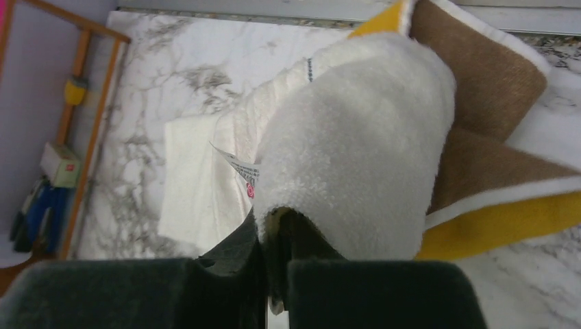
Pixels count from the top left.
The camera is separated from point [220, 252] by 8.0 cm.
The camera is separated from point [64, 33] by 58.7 cm.
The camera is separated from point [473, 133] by 18.3 cm.
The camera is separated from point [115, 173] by 50.7 cm.
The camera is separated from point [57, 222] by 61.8 cm.
